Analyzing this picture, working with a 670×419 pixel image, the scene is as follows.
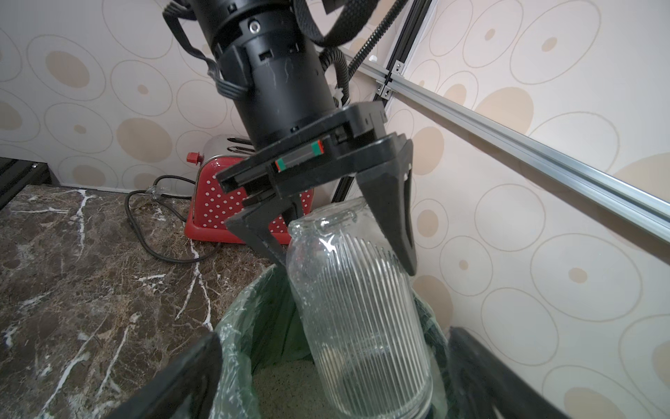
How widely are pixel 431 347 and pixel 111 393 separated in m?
0.393

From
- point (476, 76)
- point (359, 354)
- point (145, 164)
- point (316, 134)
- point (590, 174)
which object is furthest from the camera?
point (145, 164)

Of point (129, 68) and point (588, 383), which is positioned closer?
point (588, 383)

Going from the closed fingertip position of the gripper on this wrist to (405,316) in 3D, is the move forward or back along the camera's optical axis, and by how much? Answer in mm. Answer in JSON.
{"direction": "forward", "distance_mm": 43}

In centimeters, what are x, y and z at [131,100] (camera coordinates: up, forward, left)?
(21.4, 50.0, 43.4)

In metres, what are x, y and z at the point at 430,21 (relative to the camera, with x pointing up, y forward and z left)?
(0.409, 0.551, -0.228)

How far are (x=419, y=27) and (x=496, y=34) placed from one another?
216 millimetres

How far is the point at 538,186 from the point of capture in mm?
352

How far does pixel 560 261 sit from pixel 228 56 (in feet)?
1.465

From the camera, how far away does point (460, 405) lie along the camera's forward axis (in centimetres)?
8.5

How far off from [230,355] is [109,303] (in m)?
0.358

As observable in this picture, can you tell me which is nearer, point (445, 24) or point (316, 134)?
point (316, 134)

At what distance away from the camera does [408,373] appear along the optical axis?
0.446 ft

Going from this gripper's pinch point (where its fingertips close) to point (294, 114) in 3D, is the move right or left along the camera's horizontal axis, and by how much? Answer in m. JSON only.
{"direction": "left", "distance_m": 0.021}

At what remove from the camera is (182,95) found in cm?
52.6

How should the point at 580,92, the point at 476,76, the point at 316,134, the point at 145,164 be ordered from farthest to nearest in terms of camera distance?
the point at 145,164 → the point at 476,76 → the point at 580,92 → the point at 316,134

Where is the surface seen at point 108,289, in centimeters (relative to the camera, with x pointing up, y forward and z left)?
(-12.3, 37.8, 36.6)

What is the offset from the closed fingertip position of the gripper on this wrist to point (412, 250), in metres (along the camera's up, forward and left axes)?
(0.027, 0.046, -0.047)

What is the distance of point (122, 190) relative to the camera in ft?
1.893

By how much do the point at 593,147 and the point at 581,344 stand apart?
0.784 feet

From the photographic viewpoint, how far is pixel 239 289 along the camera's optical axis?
1.521 feet

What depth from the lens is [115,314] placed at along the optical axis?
358 mm

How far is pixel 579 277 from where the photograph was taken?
309mm

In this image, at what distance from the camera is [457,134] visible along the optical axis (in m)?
0.476

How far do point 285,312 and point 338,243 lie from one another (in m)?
0.185

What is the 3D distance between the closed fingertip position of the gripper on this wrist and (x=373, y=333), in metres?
0.045
